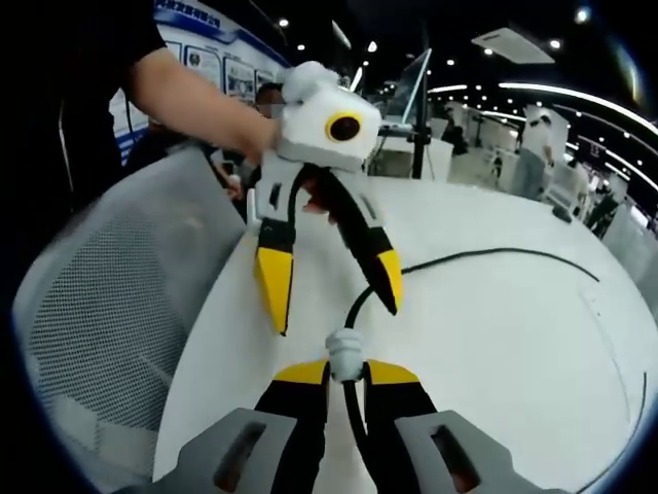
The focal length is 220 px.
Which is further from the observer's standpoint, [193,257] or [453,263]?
[453,263]

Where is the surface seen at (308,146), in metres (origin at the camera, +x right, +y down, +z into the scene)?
(-0.021, -0.082, 0.150)

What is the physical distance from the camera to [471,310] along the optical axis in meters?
0.203

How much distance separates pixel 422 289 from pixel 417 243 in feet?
0.317

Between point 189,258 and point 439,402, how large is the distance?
30.4cm

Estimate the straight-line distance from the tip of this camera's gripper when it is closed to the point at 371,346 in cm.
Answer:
6.1

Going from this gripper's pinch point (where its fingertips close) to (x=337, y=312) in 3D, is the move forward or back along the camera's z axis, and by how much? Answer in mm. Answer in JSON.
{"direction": "forward", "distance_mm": 84}

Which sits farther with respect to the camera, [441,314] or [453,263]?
[453,263]

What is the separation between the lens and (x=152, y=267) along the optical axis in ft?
0.579

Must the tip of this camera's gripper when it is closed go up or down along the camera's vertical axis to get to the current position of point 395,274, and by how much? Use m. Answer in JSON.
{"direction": "up", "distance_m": 0.047}

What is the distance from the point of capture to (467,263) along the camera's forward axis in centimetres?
26.8

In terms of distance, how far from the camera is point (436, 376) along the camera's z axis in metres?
0.150

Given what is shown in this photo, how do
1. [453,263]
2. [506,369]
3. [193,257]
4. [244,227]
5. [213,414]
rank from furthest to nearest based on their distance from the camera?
[244,227] > [453,263] > [193,257] > [506,369] > [213,414]

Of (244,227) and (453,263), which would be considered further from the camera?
(244,227)

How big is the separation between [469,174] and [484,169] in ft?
1.719

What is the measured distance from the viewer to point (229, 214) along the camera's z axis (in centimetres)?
32.2

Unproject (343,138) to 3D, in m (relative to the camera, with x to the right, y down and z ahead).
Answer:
(0.005, -0.089, 0.149)

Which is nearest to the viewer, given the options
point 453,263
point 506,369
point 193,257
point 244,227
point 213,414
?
point 213,414

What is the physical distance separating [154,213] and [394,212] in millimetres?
381

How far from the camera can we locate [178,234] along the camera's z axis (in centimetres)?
22.0

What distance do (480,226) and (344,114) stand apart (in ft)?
1.173

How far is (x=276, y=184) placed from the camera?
0.155 meters

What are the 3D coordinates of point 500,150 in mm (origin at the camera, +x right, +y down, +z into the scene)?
(3158, -2027, 2990)

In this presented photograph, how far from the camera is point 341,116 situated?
13.3 cm

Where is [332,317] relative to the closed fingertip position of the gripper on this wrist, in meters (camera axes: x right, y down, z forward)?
(-0.009, -0.002, 0.079)

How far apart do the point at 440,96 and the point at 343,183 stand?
632.4 cm

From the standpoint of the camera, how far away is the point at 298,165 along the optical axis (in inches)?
6.52
